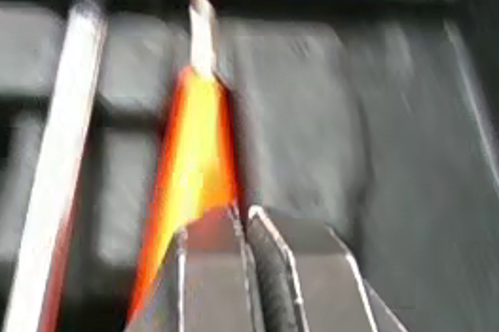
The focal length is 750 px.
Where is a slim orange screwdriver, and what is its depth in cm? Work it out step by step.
Position in the image: (194, 135)
Edge pixels: (162, 153), (236, 168)
Apparent size = √((236 − 162)² + (168 − 153)²) = 76 px
True size ≈ 1.2 cm
Distance = focal length × true size / apparent size = 750 × 1.2 / 76 = 11.8 cm
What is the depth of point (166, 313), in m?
0.071
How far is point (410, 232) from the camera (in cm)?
12.6
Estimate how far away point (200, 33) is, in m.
0.135
